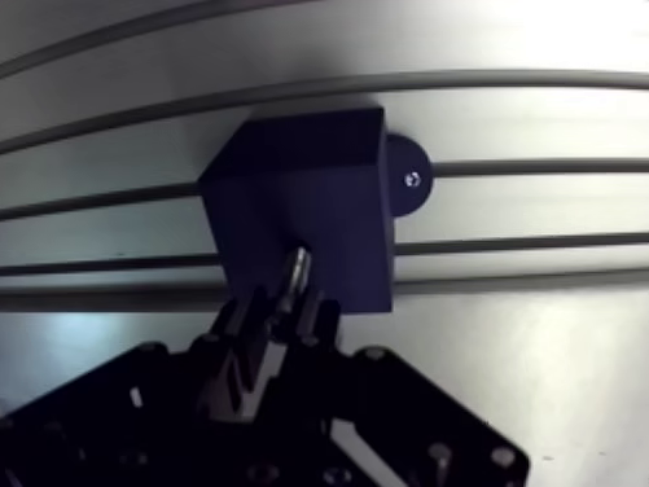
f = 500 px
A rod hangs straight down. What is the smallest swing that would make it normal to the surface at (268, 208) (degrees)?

2

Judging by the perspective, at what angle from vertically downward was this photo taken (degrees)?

32

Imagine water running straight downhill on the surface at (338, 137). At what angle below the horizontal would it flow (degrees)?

86

